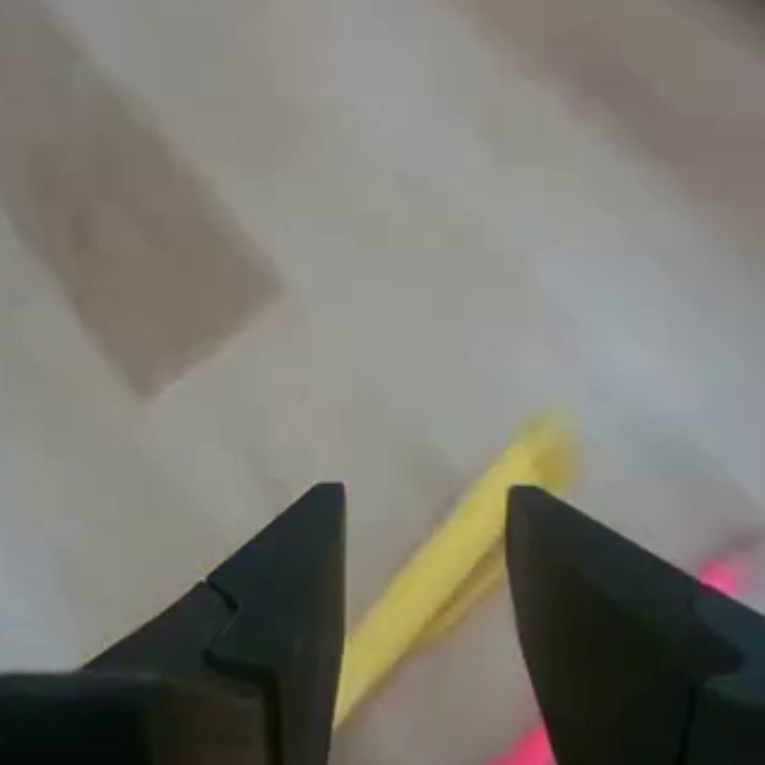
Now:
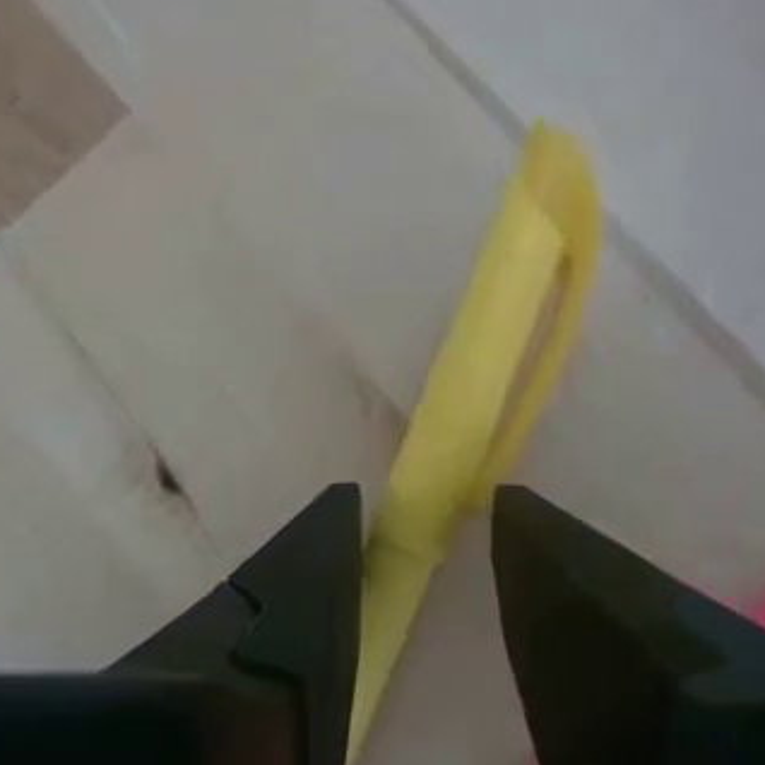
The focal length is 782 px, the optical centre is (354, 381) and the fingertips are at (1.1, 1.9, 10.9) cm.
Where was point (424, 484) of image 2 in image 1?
[456, 543]
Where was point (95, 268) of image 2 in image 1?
[259, 392]
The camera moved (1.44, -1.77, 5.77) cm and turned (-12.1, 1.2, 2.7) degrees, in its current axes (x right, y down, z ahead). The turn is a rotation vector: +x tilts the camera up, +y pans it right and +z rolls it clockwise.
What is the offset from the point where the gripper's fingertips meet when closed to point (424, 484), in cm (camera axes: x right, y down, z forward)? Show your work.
In image 1: (456, 543)
Lens distortion: small
Without the rotation = (456, 543) rotated by (12.1, -1.2, -2.7) degrees = (441, 371)
Parallax in y = 371 - 484 = -113 px
Pixels from centre = 371 - 381 = -10 px
Depth = (focal length * move down - pixels from centre * move ahead) / parallax = (782 * (-1.77) - (-10) * 5.77) / (-113) = (-1384.14 - (-57.7)) / (-113) = -1326.44 / (-113) = 11.7 cm
Right of the camera = (x - centre x) * depth / focal length = (424 - 354) * 11.7 / 782 = 1.0 cm
Down from the camera = (y - centre y) * depth / focal length = (484 - 381) * 11.7 / 782 = 1.5 cm
From the fingertips = (right, down, depth) - fingertips = (1.0, 1.5, 11.7) - (1.1, 1.9, 10.9) = (-0.1, -0.4, 0.8) cm
Between the fingers? maybe
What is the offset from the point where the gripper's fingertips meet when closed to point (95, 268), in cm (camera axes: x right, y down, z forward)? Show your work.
In image 1: (259, 392)
Lens distortion: small
Without the rotation = (259, 392) rotated by (12.1, -1.2, -2.7) degrees = (237, 230)
Parallax in x = 237 - 95 = 142 px
Pixels from centre = 237 - 354 = -117 px
Depth = (focal length * move right - pixels from centre * move ahead) / parallax = (782 * 1.44 - (-117) * 5.77) / 142 = (1126.08 - (-675.09)) / 142 = 1801.17 / 142 = 12.7 cm
Right of the camera = (x - centre x) * depth / focal length = (95 - 354) * 12.7 / 782 = -4.2 cm
Down from the camera = (y - centre y) * depth / focal length = (268 - 381) * 12.7 / 782 = -1.8 cm
From the fingertips = (right, down, depth) - fingertips = (-4.2, -1.8, 12.7) - (1.1, 1.9, 10.9) = (-5.3, -3.7, 1.8) cm
Between the fingers? no
